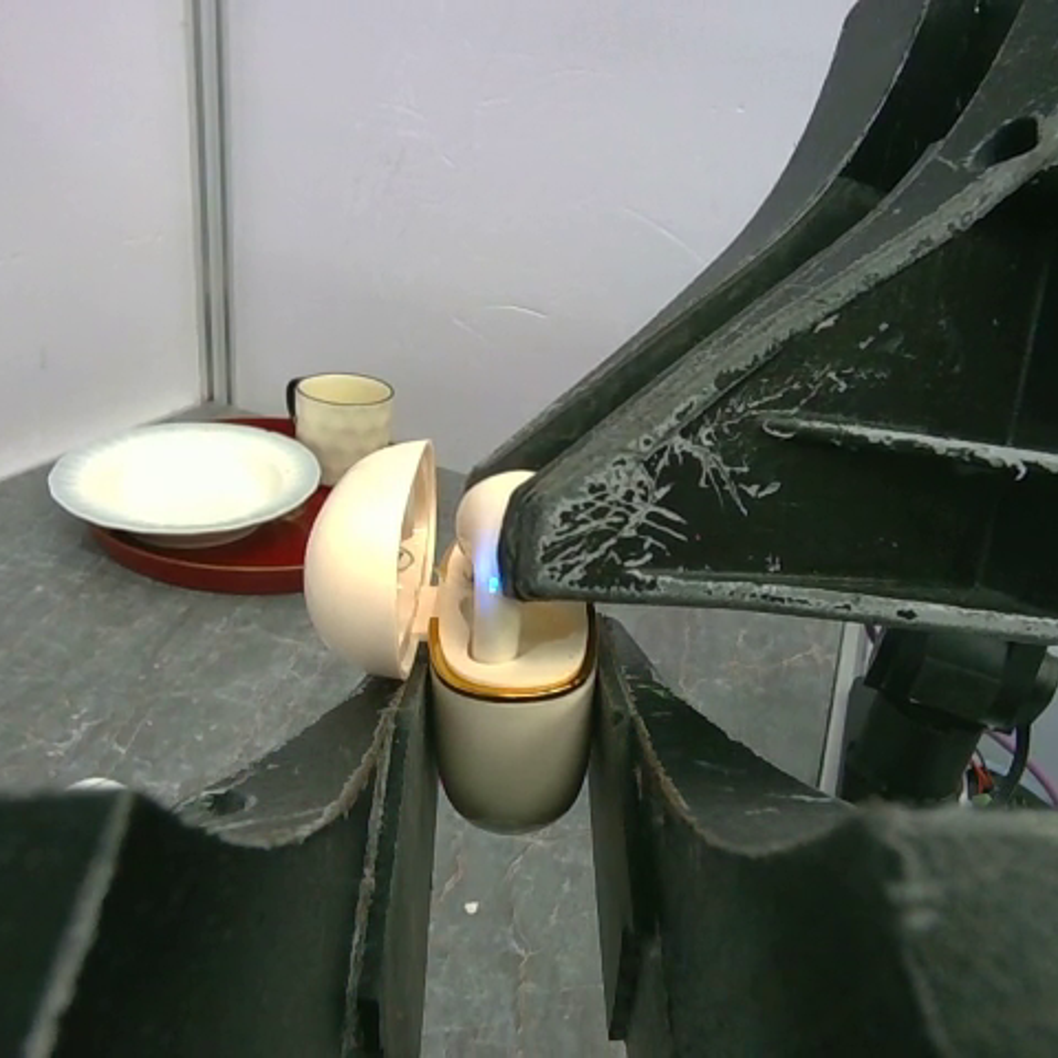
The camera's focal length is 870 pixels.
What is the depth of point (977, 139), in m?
0.110
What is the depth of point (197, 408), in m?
0.986
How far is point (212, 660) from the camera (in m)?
0.566
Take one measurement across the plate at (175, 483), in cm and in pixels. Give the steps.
Real span ≈ 20.2 cm
Edge pixels: (49, 484), (318, 484)
Apparent span = 318 − 49 = 269 px
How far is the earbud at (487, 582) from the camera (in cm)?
11.1
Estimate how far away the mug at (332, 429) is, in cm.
77.8
